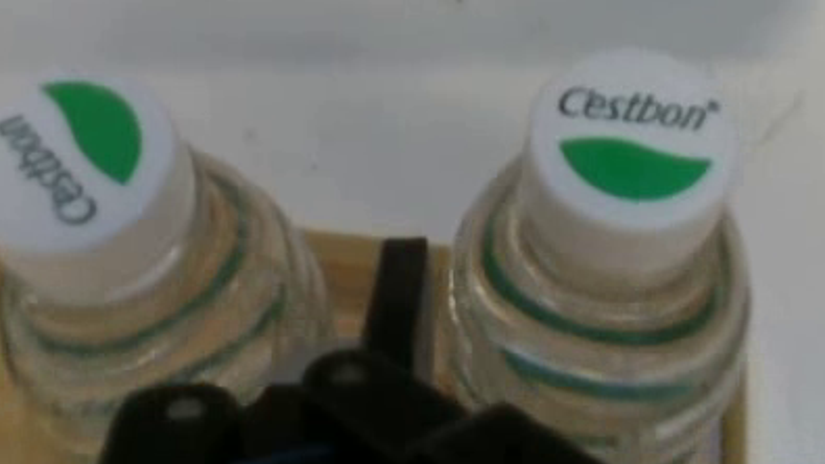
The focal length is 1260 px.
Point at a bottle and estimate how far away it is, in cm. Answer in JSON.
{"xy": [600, 291], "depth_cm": 19.8}
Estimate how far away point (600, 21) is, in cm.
41.7
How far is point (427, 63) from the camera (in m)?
0.411
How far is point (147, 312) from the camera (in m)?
0.200
